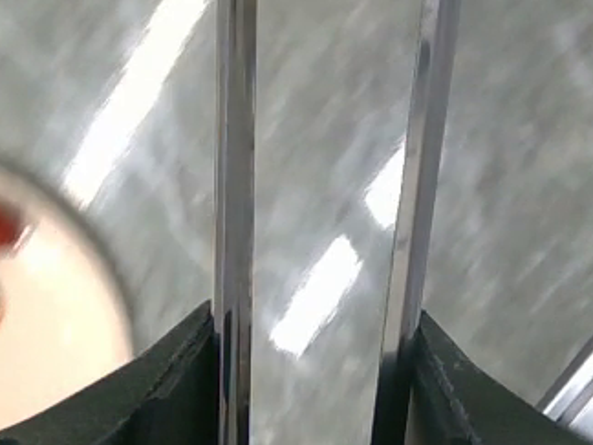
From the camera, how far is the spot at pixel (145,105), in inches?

The depth is 13.4 inches.

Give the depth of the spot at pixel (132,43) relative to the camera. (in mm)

Maybe 332 millimetres.

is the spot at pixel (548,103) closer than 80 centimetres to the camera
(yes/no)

Yes

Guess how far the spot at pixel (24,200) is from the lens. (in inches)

The depth is 13.4 inches.

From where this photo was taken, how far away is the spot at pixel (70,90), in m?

That's 0.338 metres.

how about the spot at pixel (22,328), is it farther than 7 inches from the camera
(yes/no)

Yes

